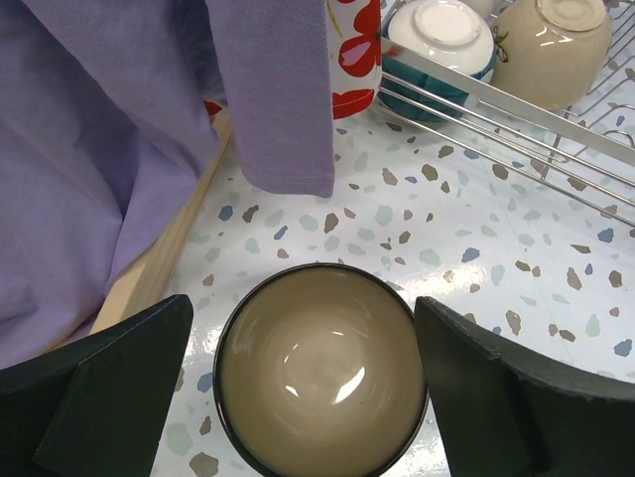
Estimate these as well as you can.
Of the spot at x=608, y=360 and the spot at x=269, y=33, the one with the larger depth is the spot at x=608, y=360.
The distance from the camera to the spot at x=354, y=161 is 0.377m.
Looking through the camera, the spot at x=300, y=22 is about 0.129m away.
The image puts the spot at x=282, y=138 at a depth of 0.190m.
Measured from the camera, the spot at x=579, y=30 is 0.325m away.
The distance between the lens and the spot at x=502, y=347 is 0.094m.
